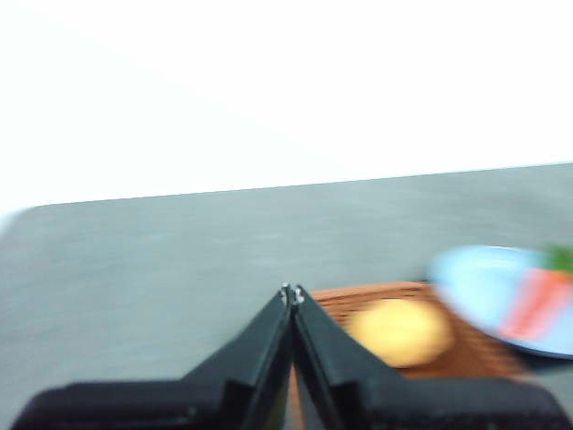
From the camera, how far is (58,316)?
1.640ft

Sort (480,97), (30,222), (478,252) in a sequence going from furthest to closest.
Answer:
(480,97) → (30,222) → (478,252)

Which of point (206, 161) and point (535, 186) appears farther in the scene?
point (535, 186)

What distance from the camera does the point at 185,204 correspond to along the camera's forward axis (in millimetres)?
760

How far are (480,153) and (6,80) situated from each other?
2.864 ft

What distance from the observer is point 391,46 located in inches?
29.18

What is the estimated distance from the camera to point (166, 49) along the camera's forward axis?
66.3cm

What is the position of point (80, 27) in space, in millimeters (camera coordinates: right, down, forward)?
(-304, -278, 626)

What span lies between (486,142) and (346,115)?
32.4 centimetres

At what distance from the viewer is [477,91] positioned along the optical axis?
2.686ft

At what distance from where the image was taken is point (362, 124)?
0.801 m

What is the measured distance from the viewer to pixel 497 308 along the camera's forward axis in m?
0.508

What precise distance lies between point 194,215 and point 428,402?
69.6 cm

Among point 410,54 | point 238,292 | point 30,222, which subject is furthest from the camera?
point 410,54

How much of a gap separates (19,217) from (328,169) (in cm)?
55.6

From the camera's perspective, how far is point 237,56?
693mm

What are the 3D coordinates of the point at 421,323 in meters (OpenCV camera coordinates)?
(0.130, 0.105, 0.405)

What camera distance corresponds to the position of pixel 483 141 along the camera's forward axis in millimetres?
876

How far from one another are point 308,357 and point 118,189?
73.4 cm

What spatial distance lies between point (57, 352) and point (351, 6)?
65.1 cm

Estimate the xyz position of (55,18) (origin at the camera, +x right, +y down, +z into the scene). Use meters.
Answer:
(-0.335, -0.285, 0.615)

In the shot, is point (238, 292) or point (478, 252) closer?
point (238, 292)
